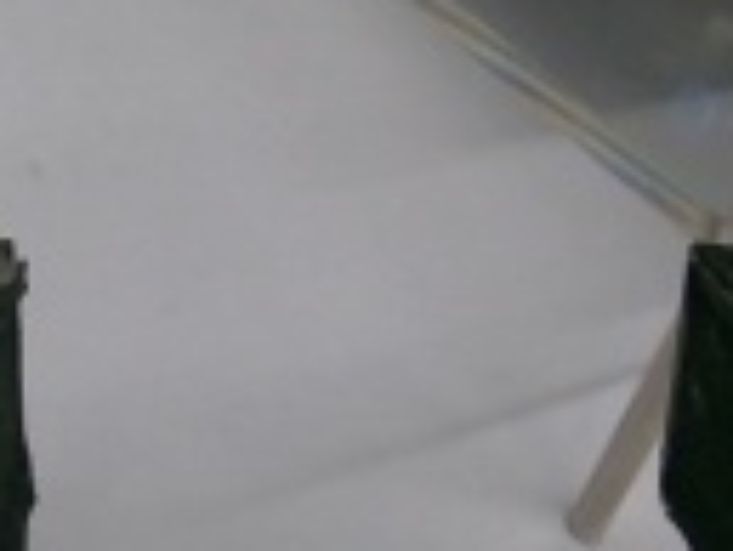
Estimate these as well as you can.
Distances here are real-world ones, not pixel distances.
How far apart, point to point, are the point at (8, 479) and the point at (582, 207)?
0.175 meters
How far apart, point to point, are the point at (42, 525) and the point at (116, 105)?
0.088 meters
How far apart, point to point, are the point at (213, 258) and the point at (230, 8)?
0.070 meters
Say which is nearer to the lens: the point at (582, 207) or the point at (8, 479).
the point at (8, 479)
